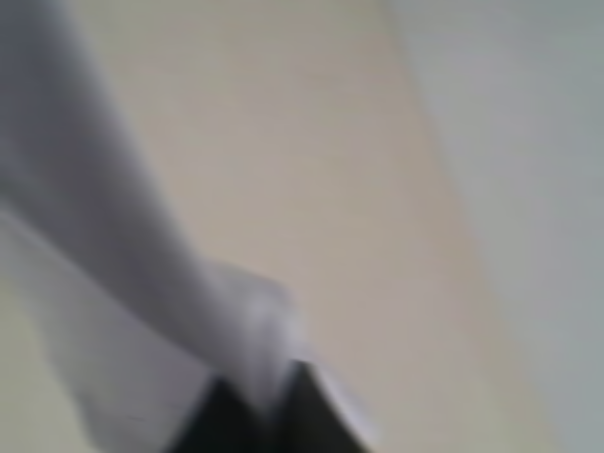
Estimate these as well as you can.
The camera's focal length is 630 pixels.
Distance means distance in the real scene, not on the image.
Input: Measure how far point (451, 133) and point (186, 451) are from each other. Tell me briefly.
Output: As the crow flies, point (451, 133) to point (186, 451) is 0.483 metres.
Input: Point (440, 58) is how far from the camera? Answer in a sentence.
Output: From the viewpoint of this photo, point (440, 58) is 0.510 metres away.
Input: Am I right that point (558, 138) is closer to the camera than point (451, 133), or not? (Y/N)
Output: Y
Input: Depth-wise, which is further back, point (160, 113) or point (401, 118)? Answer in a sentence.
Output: Ranking point (160, 113) and point (401, 118) by depth, the farther comes out as point (401, 118).
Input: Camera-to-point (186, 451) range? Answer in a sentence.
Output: Relative to the camera, point (186, 451) sits at a depth of 0.083 metres.
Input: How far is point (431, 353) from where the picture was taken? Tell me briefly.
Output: The distance between the lens and point (431, 353) is 0.531 metres.
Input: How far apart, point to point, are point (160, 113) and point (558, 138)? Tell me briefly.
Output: The distance of point (160, 113) from point (558, 138) is about 0.275 metres.
